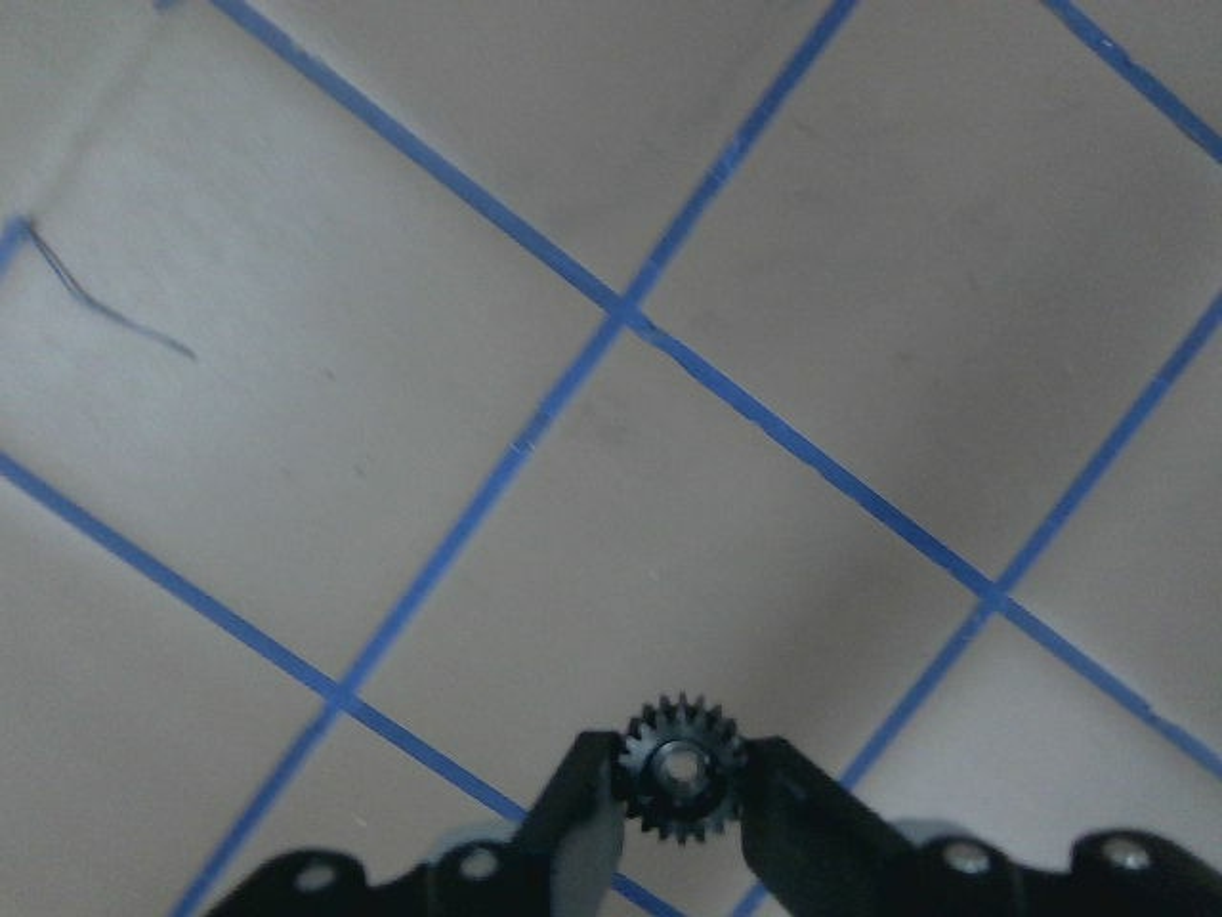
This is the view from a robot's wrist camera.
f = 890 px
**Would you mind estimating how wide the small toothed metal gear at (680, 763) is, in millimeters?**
19 millimeters

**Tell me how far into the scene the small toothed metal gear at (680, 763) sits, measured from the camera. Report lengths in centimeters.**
14.7 centimeters

